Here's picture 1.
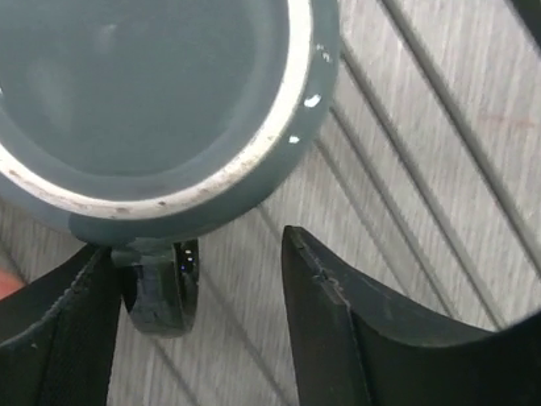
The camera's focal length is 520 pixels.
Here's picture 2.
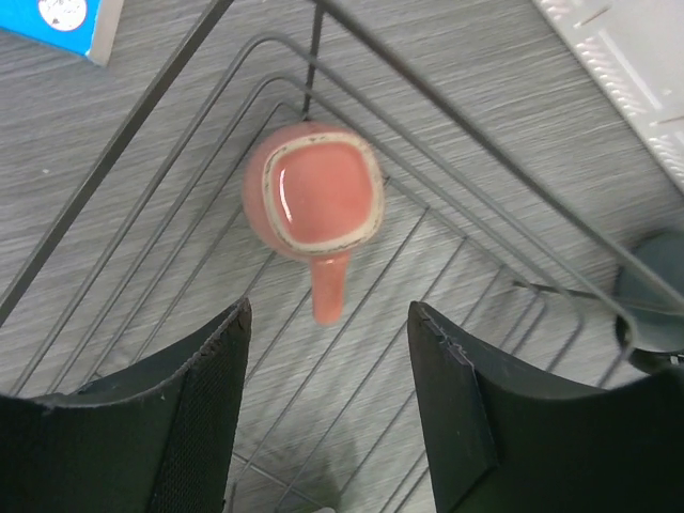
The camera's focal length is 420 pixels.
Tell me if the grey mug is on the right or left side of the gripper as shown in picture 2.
Right.
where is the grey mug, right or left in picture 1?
Left.
